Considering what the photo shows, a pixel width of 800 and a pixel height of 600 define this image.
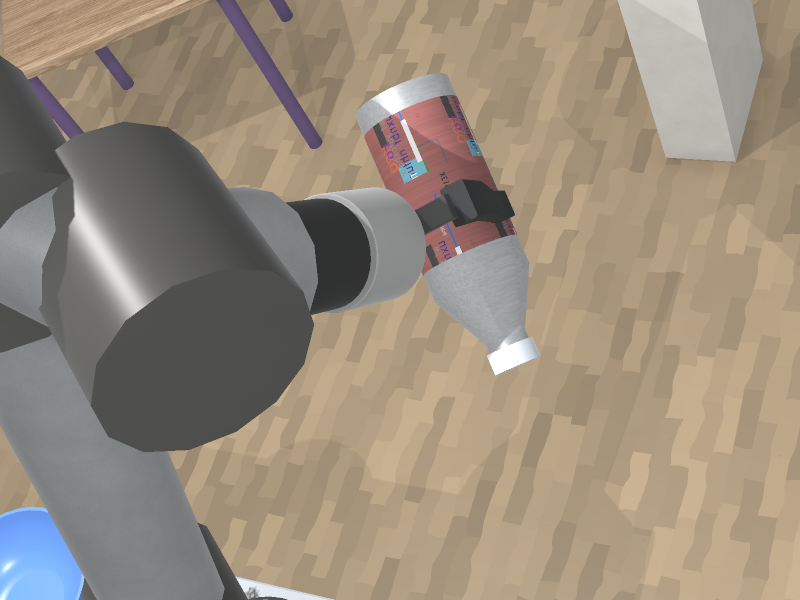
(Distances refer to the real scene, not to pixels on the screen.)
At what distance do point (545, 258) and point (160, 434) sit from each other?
1817mm

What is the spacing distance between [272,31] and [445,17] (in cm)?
39.5

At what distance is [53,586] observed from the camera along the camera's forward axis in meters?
1.21

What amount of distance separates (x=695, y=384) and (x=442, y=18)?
3.309ft

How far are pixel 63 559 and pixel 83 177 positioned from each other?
2.279ft

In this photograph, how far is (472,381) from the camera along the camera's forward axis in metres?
2.30

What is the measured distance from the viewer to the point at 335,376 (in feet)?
7.88

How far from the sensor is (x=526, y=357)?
2.719ft

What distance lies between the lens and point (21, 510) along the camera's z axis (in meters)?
1.22

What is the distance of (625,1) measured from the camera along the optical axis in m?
2.09

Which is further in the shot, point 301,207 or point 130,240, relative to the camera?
point 301,207

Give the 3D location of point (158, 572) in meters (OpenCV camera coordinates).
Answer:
(-0.149, 0.168, 0.850)

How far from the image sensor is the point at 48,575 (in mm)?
1218

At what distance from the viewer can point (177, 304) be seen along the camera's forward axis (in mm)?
559

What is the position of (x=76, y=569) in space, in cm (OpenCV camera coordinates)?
(-28.2, 23.5, 120.3)

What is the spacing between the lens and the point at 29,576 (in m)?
1.23

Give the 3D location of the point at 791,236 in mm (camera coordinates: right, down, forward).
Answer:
(634, -103, 2238)

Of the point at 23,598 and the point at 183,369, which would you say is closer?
the point at 183,369

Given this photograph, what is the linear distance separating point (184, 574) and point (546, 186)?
5.526ft

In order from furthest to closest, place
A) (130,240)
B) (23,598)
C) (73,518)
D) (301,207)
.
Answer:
(23,598) > (73,518) > (301,207) > (130,240)

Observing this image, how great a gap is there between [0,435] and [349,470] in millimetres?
732

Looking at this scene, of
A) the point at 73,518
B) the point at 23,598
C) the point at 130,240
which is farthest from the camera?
the point at 23,598

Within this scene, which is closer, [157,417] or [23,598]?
[157,417]
